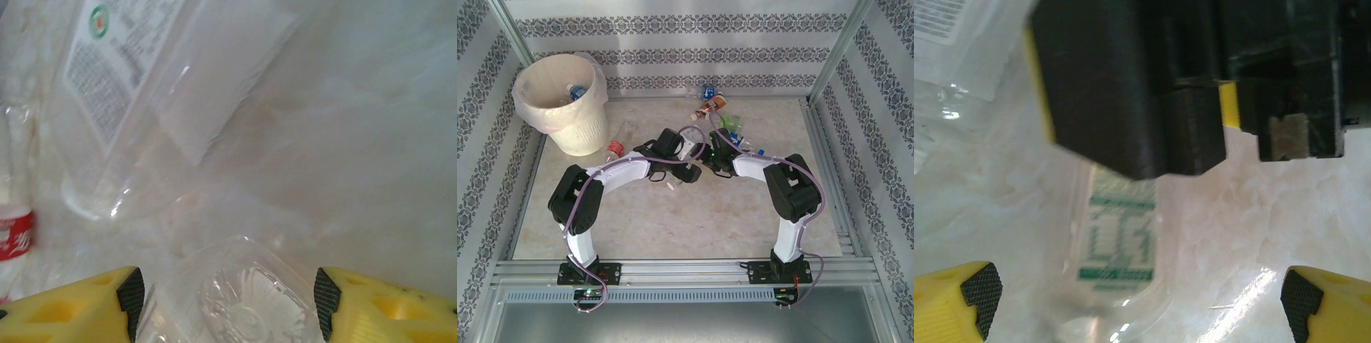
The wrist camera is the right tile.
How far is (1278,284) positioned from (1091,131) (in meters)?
0.166

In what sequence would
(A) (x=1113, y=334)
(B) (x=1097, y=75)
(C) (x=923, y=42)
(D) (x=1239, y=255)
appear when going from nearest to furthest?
(B) (x=1097, y=75) → (C) (x=923, y=42) → (A) (x=1113, y=334) → (D) (x=1239, y=255)

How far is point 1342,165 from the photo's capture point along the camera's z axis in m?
0.203

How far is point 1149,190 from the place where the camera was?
17.7 cm

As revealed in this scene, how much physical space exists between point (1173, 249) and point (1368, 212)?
14.3 centimetres

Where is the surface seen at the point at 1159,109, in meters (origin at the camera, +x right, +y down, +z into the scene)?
(0.004, -0.014, 0.066)

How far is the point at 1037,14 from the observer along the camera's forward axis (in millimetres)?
75

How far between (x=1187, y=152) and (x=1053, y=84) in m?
0.042

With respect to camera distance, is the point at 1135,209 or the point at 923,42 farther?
the point at 1135,209

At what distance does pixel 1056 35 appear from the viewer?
0.237 ft

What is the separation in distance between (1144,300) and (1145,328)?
0.050 ft

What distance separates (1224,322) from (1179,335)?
29 mm

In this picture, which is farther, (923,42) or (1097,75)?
(923,42)

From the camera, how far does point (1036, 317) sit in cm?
15.4

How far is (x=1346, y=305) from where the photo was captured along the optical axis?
0.221 feet

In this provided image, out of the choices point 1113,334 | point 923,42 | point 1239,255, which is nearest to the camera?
point 923,42

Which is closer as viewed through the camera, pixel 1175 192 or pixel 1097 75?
pixel 1097 75

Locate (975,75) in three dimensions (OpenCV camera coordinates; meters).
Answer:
(-0.077, -0.044, 0.130)

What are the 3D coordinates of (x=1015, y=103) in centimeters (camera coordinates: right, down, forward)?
(-7.8, -4.2, 17.3)

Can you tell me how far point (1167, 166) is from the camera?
0.225 ft

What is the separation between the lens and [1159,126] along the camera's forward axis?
0.218ft

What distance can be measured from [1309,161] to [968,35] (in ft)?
0.700

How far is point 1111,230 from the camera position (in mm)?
169
